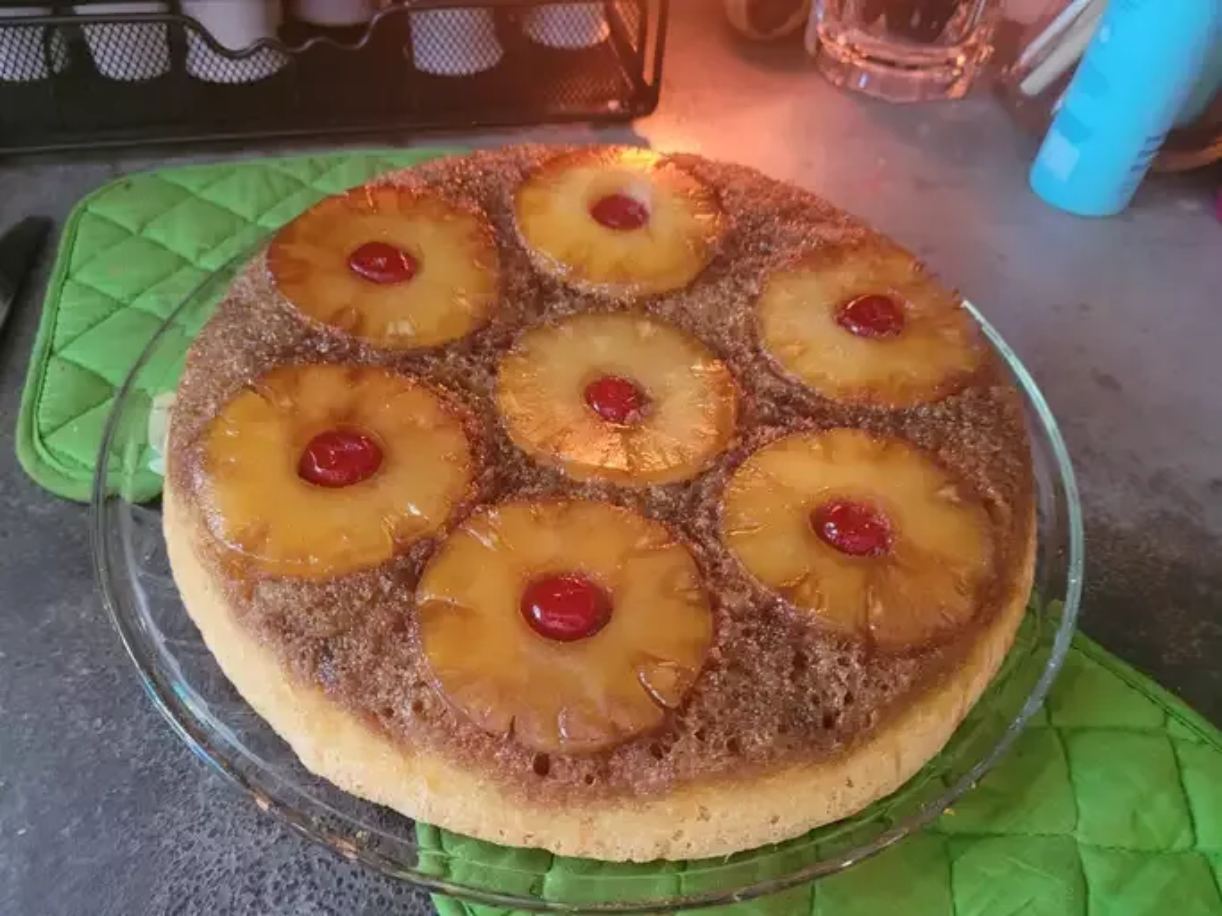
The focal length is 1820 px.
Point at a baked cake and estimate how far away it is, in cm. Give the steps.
Position in the image: (602, 505)
Opposite edges: (172, 441), (1031, 562)
Apparent span = √((1031 − 172)² + (562 − 441)²) = 867 px
Real span ≈ 23.9 cm
Distance = focal length × real span ÷ apparent span = 1820 × 23.9 ÷ 867 = 50.2 cm
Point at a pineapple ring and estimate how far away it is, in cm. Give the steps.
Position in the image: (553, 668)
Opposite edges: (417, 610), (711, 639)
Apparent span = √((711 − 417)² + (639 − 610)²) = 295 px
Real span ≈ 7.6 cm
Distance = focal length × real span ÷ apparent span = 1820 × 7.6 ÷ 295 = 46.9 cm
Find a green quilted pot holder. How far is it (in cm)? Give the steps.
Position in the image: (145, 285)
Opposite edges: (16, 446), (428, 149)
Apparent span = √((428 − 16)² + (446 − 149)²) = 508 px
Real span ≈ 18.7 cm
Distance = focal length × real span ÷ apparent span = 1820 × 18.7 ÷ 508 = 67.0 cm
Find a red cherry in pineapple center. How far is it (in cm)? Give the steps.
Position in the image: (566, 607)
Opposite edges: (521, 603), (611, 612)
Apparent span = √((611 − 521)² + (612 − 603)²) = 90 px
Real span ≈ 2.3 cm
Distance = focal length × real span ÷ apparent span = 1820 × 2.3 ÷ 90 = 46.5 cm
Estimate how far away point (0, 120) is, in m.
0.73
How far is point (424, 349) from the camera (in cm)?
54.1
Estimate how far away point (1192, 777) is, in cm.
53.8
